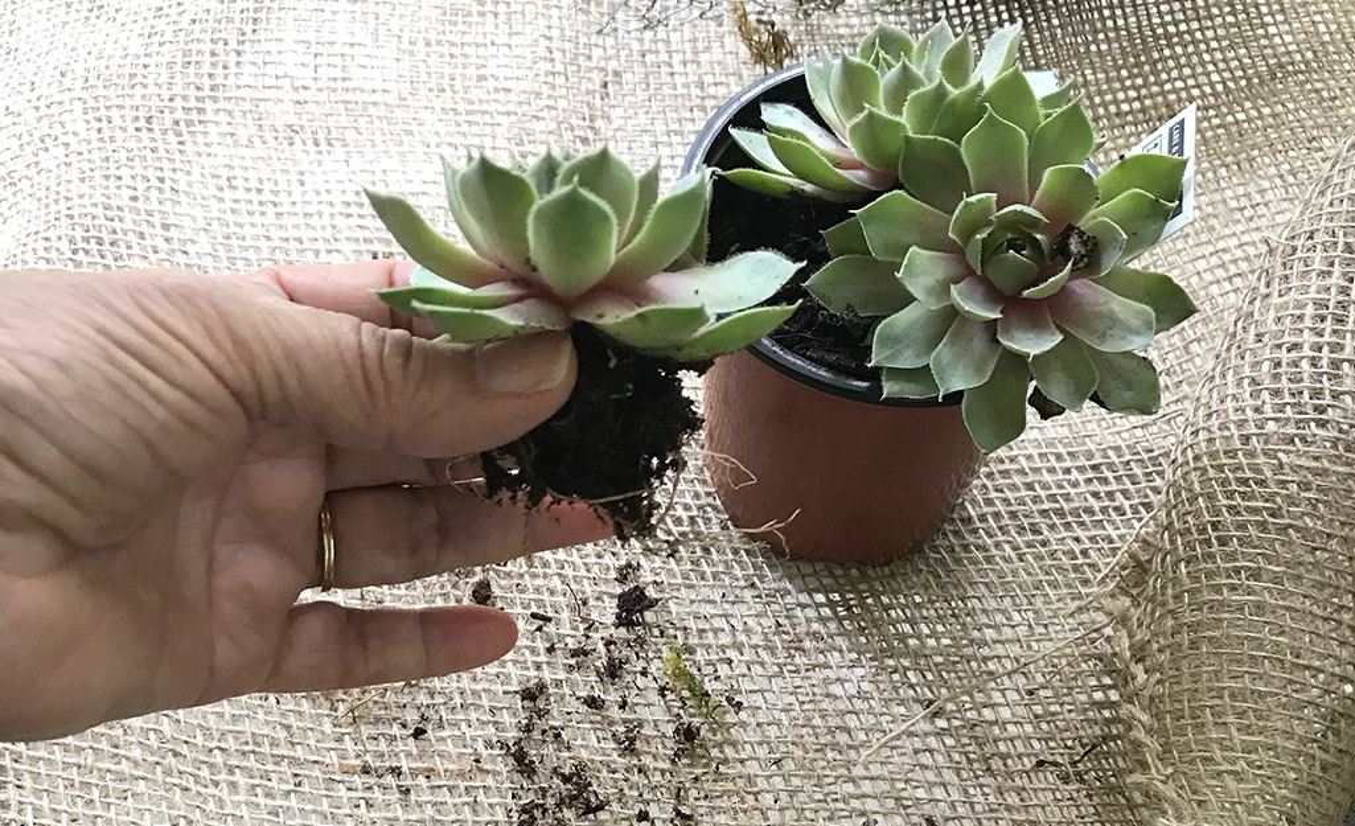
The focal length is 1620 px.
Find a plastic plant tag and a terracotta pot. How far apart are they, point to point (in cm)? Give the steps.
Plastic plant tag: pixel (1182, 150), depth ≈ 36.4 cm
Terracotta pot: pixel (822, 424), depth ≈ 38.1 cm
Difference across the image ≈ 10.1 cm
Depth difference = 38.1 - 36.4 = 1.7 cm
Total distance = √(difference across the image² + depth difference²) = √(10.1² + 1.7²) = 10.2 cm
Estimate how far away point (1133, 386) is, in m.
0.34
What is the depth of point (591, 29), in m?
0.54
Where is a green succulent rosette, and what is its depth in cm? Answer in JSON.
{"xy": [583, 261], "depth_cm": 29.6}
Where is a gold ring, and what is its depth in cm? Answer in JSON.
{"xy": [327, 547], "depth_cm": 37.7}
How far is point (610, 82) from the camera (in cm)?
52.6
